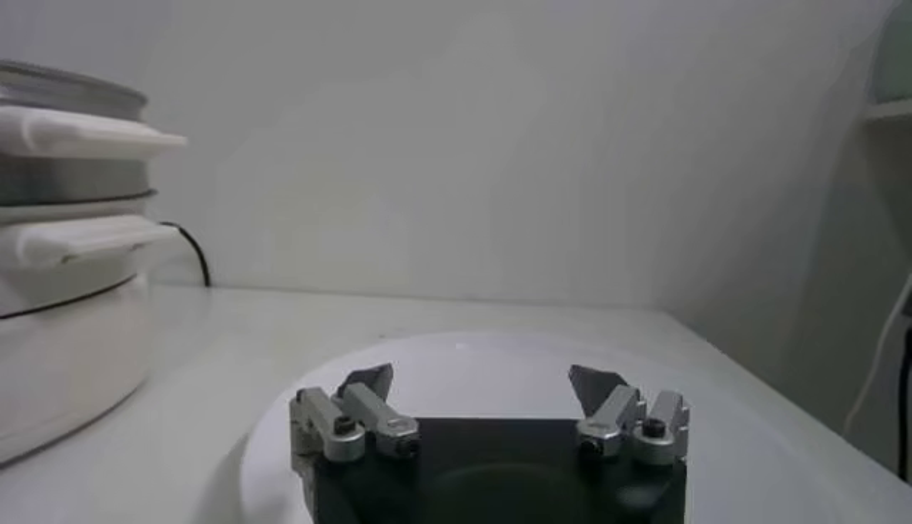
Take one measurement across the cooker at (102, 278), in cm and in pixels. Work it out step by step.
Physical span ≈ 21.9 cm
Edges: (102, 80), (102, 415)
Apparent span = 415 - 80 = 335 px
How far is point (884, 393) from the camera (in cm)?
58.2
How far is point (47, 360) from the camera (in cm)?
27.3
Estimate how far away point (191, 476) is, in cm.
27.7
